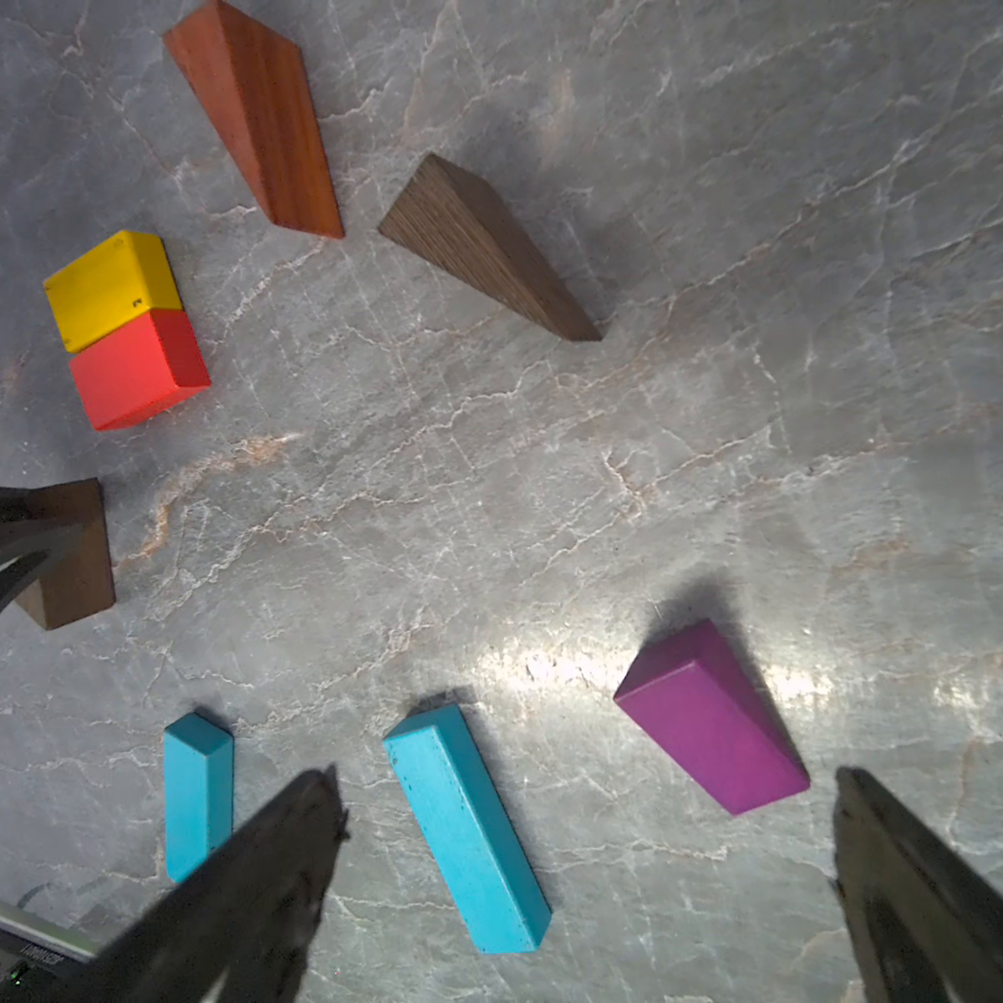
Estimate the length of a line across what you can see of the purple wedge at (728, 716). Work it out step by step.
Physical size ≈ 3.3 cm
Opposite edges: (669, 755), (762, 694)
Size in the image = √((762 − 669)² + (755 − 694)²) = 111 px
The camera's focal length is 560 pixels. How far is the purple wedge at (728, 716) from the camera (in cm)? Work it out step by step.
Depth = focal length × physical size / size in the image = 560 × 3.3 / 111 = 16.6 cm
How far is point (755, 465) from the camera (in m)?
0.164
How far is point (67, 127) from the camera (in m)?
0.234
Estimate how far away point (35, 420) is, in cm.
28.0
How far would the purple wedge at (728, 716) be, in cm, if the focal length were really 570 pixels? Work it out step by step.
Depth = focal length × physical size / size in the image = 570 × 3.3 / 111 = 16.9 cm
